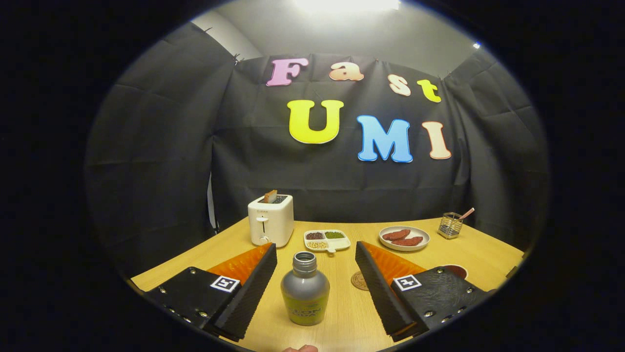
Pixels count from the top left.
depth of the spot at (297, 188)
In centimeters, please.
about 76.4 centimeters
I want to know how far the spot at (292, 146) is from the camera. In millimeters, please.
about 749 millimeters
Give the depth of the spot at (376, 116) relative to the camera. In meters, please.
about 0.745 meters
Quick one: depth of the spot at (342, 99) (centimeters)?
about 74.0 centimeters
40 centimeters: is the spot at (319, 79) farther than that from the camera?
yes
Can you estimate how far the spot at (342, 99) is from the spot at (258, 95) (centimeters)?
about 46.9 centimeters
